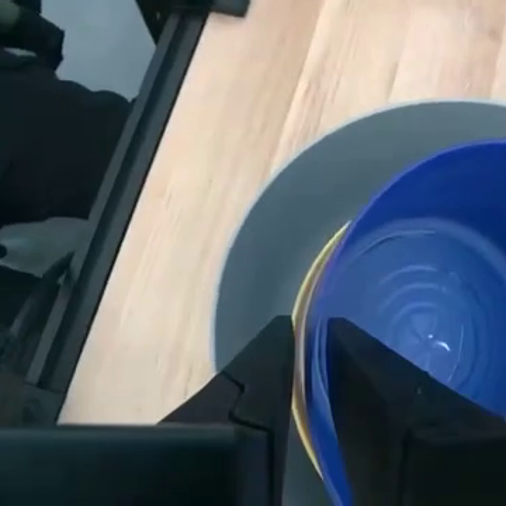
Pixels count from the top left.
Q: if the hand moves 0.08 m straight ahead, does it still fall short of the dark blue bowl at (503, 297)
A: No.
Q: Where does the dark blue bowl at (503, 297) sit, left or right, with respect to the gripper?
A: Right.
